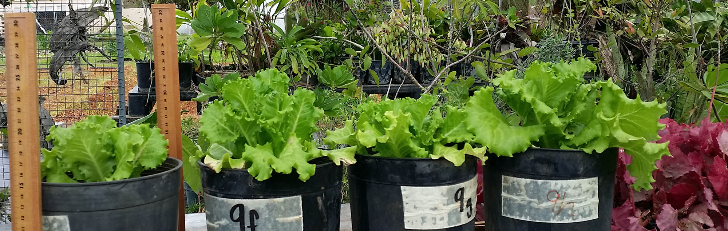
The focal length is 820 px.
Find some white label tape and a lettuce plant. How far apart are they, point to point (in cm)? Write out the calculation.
White label tape: pixel (550, 200), depth ≈ 91.2 cm
Lettuce plant: pixel (568, 116), depth ≈ 91.8 cm
Difference across the image ≈ 9.6 cm
Depth difference = 91.8 - 91.2 = 0.6 cm
Distance = √(difference across the image² + depth difference²) = √(9.6² + 0.6²) = 9.6 cm
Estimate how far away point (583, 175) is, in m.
0.91
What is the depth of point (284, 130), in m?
0.89
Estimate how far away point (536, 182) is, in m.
0.91
